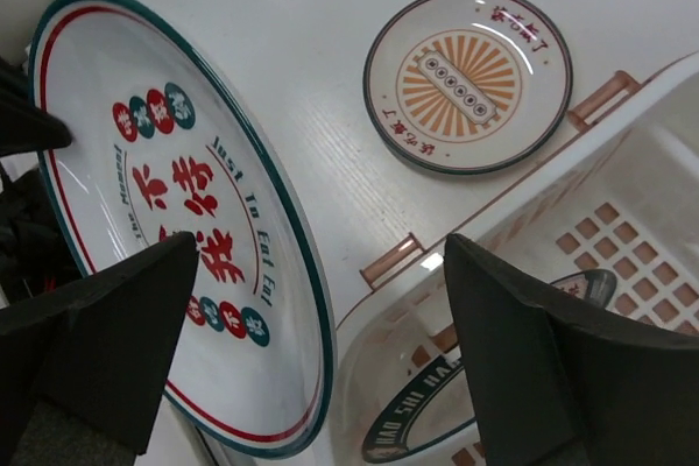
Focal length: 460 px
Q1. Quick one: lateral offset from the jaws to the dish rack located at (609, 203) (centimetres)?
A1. 24.8 cm to the right

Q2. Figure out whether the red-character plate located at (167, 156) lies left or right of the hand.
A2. left

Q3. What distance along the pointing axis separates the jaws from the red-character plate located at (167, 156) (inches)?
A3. about 1.9 in

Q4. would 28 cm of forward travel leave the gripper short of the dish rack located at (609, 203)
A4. no

